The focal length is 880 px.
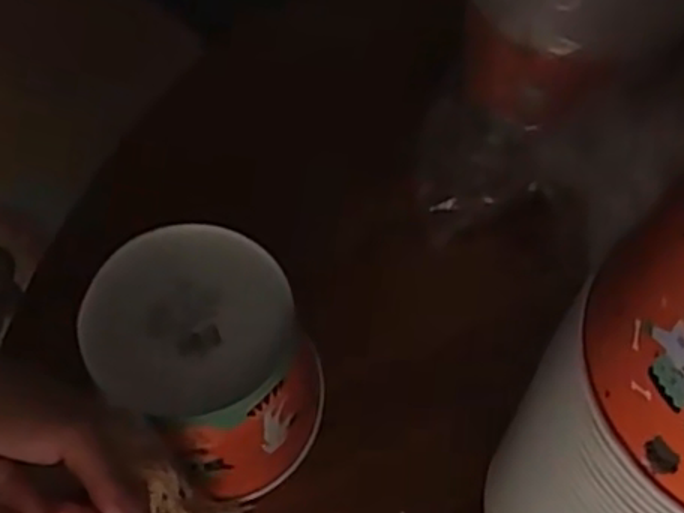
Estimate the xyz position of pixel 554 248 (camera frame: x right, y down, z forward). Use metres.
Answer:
(0.169, -0.006, 0.698)

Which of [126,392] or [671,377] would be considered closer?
[671,377]

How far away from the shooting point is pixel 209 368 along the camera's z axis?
0.530 m

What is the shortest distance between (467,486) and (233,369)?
0.667 ft

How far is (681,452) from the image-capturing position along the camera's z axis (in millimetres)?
311

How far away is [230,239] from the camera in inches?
22.23

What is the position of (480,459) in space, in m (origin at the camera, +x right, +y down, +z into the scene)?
(0.100, 0.147, 0.626)

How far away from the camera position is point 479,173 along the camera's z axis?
707 millimetres

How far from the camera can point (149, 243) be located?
559mm

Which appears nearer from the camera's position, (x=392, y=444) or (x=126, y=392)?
(x=126, y=392)

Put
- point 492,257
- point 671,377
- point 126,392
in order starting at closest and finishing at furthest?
point 671,377
point 126,392
point 492,257

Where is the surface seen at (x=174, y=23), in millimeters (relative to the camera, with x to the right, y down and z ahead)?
(-307, -428, 1691)

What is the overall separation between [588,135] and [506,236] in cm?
10.1

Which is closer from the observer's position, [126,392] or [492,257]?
[126,392]

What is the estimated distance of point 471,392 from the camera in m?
0.652

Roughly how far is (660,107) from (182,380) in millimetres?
388

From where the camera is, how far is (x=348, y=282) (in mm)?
730

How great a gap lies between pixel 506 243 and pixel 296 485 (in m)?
0.254

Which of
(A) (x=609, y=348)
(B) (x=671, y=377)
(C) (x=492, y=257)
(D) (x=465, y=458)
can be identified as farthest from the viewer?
(C) (x=492, y=257)

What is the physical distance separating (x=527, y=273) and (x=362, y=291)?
134mm

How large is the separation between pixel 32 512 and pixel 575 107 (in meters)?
0.467

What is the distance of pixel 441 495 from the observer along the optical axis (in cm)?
61.8

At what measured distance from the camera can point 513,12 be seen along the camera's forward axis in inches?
22.98
